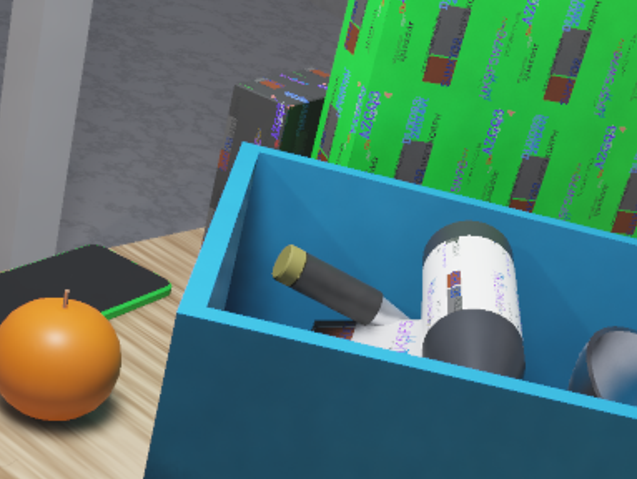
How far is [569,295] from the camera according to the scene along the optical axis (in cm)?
63.1

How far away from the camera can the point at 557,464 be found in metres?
0.451

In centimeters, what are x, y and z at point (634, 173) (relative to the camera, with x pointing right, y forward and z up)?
(18.7, 70.7, 3.9)

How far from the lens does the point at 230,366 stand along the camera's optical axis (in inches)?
17.46

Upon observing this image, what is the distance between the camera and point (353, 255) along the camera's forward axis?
631 millimetres

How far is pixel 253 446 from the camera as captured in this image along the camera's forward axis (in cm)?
45.6

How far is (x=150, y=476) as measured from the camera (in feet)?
1.522

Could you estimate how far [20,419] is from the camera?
2.136 ft

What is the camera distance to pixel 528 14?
639 mm

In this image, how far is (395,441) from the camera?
1.481 feet
